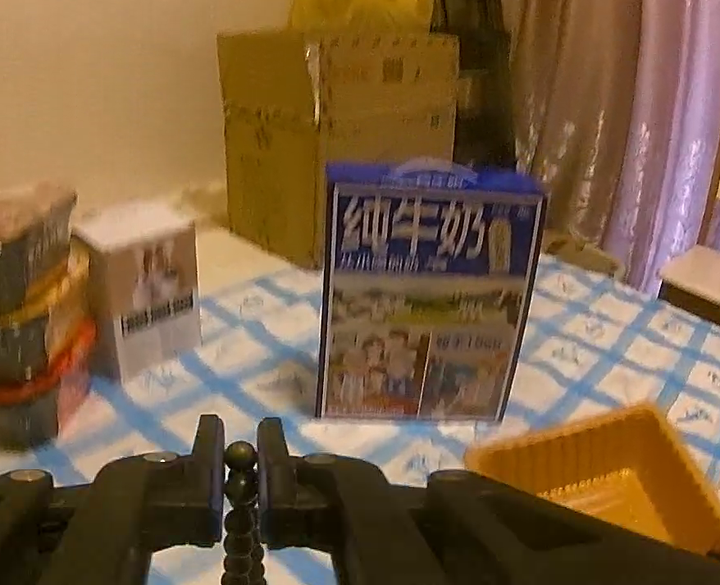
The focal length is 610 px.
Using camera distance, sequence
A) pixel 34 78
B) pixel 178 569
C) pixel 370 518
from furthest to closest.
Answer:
pixel 34 78 > pixel 178 569 > pixel 370 518

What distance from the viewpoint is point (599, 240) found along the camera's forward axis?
1.933m

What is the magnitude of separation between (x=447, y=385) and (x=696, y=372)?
0.445 metres

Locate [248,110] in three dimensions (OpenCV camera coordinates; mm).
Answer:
(-196, -329, 1058)

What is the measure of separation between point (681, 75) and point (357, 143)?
1183 mm

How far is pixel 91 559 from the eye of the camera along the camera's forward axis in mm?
64

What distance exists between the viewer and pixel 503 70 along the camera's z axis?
1967mm

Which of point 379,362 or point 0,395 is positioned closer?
point 0,395

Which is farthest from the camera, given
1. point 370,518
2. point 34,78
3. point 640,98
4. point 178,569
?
point 640,98

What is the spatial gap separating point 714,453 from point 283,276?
73.4cm

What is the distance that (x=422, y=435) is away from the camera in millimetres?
678

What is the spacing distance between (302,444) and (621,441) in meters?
0.339

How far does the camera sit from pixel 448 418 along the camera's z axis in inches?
27.59

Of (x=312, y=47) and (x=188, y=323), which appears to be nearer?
(x=188, y=323)

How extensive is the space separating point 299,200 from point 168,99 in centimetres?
48.6

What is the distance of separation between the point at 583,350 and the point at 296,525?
85.3 cm

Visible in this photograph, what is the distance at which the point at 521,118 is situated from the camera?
2.029 m

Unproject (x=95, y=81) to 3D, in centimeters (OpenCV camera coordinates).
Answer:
(-54.0, -44.6, 114.0)

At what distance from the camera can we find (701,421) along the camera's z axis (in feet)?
2.359

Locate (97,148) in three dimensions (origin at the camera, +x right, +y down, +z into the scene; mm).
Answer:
(-554, -312, 1195)

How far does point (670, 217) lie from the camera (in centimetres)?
170.5

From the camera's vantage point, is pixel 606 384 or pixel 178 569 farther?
pixel 606 384

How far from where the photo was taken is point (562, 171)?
77.72 inches
